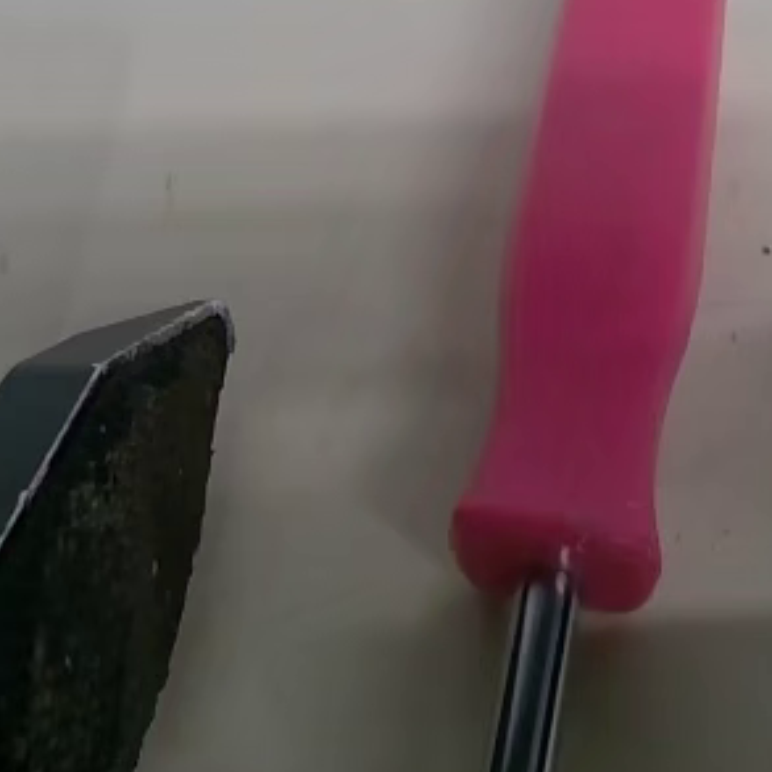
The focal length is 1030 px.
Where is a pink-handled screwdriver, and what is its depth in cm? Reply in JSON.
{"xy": [551, 525], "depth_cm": 8.5}
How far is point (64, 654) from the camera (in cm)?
6.4
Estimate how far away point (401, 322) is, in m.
0.115
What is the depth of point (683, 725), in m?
0.091
